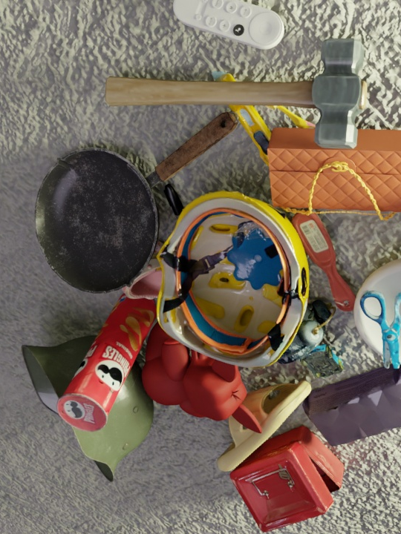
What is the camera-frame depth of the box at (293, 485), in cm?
118.6
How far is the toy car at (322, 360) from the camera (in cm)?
103.1
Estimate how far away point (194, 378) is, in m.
0.99
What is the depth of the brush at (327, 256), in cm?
94.6
